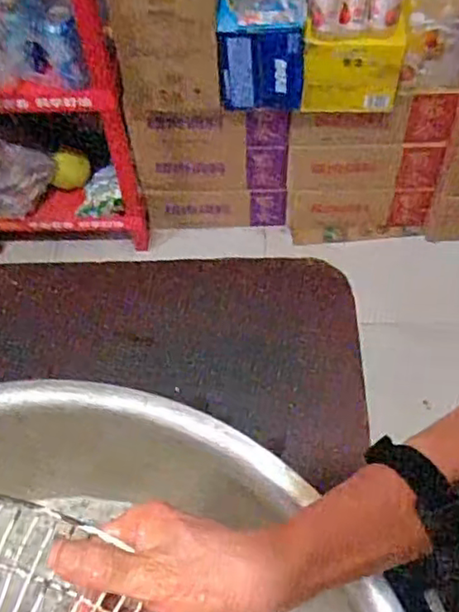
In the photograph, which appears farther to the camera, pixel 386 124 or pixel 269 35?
pixel 386 124

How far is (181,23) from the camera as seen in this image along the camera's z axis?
3.958ft

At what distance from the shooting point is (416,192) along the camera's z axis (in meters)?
1.583

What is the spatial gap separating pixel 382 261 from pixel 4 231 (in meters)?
0.994

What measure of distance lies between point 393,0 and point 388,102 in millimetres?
213

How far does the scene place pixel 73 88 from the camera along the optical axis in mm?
1344

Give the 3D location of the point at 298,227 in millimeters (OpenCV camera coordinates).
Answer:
(181, -204, 1692)

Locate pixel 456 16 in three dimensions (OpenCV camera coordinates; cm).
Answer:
(45.6, -57.9, 131.1)

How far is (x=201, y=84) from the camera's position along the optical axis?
132.8 cm

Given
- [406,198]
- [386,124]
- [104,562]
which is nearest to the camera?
[104,562]

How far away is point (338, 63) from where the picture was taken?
125.6 centimetres

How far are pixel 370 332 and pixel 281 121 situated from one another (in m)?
0.544

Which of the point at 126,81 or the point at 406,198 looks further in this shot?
the point at 406,198

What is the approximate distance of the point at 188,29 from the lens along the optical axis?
3.994 feet

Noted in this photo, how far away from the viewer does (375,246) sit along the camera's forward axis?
5.656ft

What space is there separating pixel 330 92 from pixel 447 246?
59.0 cm

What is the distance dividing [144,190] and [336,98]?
0.522m

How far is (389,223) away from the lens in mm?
1665

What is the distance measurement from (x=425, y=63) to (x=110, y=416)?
1070mm

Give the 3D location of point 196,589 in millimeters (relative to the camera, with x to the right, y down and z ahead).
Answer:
(-18, 154, 348)

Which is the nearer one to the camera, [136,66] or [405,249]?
[136,66]

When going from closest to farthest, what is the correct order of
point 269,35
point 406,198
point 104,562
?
1. point 104,562
2. point 269,35
3. point 406,198

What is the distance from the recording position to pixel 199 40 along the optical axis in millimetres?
1238
